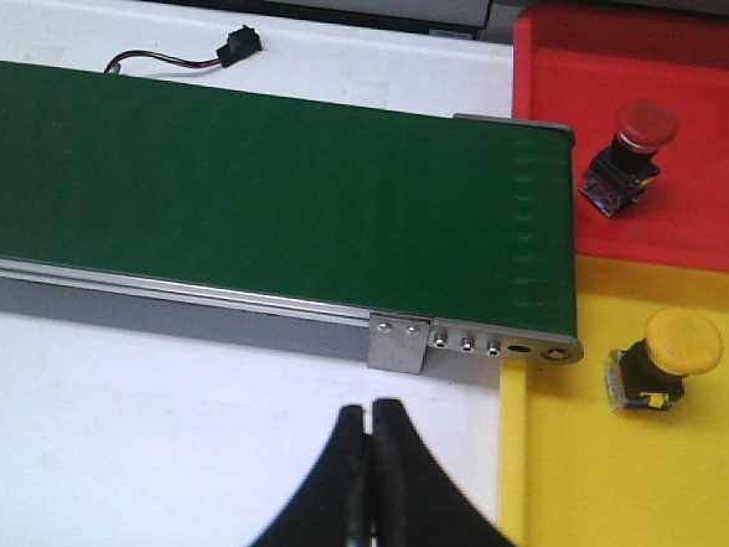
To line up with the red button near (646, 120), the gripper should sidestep right.
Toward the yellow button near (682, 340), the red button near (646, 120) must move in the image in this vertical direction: down.
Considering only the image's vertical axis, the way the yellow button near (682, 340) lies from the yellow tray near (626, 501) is up.
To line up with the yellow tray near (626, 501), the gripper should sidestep right.
